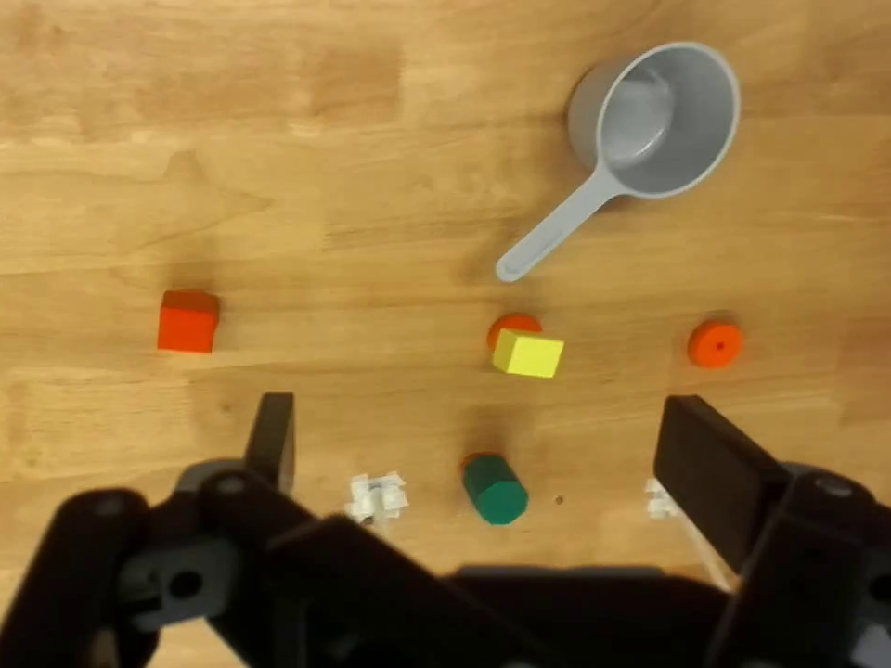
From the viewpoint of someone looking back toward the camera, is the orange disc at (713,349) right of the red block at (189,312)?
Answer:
no
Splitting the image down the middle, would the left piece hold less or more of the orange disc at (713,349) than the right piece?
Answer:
less
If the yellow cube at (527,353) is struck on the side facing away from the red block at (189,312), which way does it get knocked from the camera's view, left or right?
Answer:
left
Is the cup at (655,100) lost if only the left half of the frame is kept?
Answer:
yes
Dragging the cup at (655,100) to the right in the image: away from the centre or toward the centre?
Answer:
away from the centre
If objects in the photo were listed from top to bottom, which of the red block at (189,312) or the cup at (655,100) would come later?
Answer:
the red block
